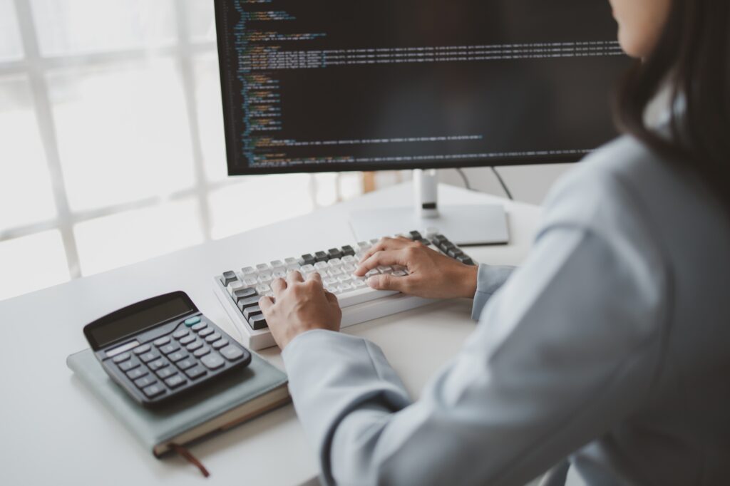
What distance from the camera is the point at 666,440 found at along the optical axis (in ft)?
1.71

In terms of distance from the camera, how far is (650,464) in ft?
1.75

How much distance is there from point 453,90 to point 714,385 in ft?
2.25

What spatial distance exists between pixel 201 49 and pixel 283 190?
0.54 meters

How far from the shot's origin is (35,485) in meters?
0.61

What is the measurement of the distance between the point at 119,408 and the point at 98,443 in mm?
38

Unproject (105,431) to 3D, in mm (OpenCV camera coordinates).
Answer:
(-265, 193, 677)

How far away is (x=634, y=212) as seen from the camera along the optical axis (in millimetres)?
408

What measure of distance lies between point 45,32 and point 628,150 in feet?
4.97

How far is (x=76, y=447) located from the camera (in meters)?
0.66

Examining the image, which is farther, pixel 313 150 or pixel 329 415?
pixel 313 150

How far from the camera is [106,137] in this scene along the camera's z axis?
5.70ft

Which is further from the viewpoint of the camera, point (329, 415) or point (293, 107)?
point (293, 107)

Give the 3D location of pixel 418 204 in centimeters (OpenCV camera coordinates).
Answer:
(10, -7, 123)

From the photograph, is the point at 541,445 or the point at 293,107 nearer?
the point at 541,445

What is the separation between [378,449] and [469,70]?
70cm

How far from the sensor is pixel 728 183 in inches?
16.6

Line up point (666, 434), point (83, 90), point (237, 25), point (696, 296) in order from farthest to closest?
point (83, 90) → point (237, 25) → point (666, 434) → point (696, 296)

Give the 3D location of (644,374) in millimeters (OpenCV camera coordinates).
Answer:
(184, 87, 436)

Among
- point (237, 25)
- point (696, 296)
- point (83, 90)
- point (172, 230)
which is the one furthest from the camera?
point (172, 230)

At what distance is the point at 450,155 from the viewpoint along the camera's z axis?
111 cm

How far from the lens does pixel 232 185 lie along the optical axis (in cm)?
208

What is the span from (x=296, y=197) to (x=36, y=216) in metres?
0.82
